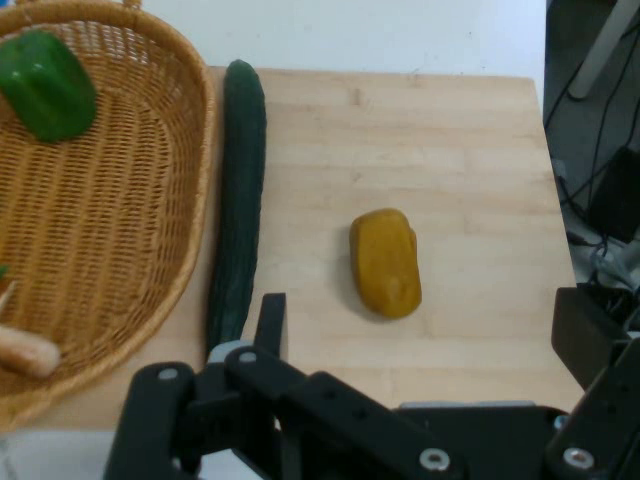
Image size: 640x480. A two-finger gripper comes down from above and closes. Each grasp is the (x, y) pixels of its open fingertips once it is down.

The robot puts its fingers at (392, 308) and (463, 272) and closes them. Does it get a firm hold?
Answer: No

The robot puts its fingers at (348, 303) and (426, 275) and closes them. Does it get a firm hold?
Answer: Yes

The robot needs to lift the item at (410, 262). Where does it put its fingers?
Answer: [[339, 269], [423, 267]]

